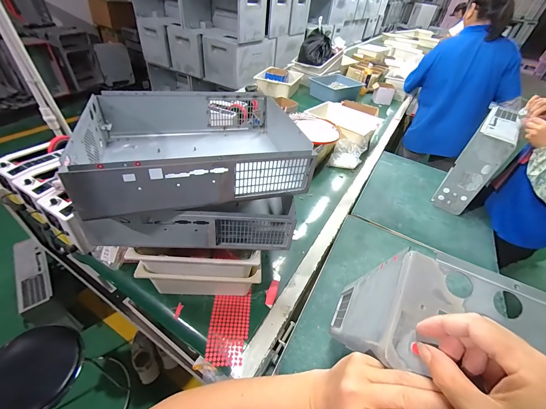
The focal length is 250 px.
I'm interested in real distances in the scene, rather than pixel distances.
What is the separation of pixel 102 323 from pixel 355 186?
1.354m

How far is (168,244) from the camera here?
20.98 inches

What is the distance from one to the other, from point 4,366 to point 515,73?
7.480ft

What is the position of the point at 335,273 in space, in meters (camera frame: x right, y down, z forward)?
(0.184, 0.204, 0.737)

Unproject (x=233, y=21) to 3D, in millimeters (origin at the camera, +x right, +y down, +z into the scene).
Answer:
(-320, -1471, 2011)

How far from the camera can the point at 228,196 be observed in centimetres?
48.2

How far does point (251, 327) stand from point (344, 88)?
1.548m

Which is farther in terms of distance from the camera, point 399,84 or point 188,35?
point 399,84

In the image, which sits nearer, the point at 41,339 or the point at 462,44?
the point at 41,339

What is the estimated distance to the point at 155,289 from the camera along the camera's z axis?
0.647m

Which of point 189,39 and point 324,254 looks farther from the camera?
point 189,39

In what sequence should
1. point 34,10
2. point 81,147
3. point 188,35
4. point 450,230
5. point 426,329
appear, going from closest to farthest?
point 426,329 < point 81,147 < point 450,230 < point 188,35 < point 34,10

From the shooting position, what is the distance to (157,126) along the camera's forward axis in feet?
2.136

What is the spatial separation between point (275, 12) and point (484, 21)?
1164 mm

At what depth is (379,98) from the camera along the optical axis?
174.8 cm

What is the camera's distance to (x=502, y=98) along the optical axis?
1.258 m

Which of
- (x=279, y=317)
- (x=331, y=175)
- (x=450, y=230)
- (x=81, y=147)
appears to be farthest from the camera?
(x=331, y=175)

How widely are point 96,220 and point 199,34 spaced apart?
5.248ft

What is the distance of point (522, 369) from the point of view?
0.145m

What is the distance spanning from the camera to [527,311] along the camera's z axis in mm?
209

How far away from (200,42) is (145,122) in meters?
1.317

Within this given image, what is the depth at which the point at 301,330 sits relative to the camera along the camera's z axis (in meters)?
0.607

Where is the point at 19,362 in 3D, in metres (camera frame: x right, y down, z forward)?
(-0.762, 0.475, 0.752)
